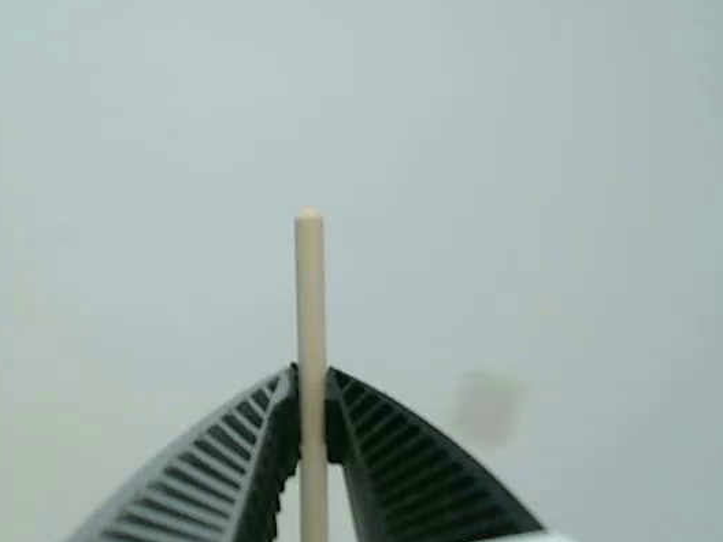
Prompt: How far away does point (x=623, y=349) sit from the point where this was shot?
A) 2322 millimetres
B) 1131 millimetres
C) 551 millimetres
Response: C

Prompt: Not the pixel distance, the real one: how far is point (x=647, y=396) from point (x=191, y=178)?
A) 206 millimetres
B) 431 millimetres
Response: B

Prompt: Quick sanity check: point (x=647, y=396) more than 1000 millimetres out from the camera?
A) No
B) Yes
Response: A

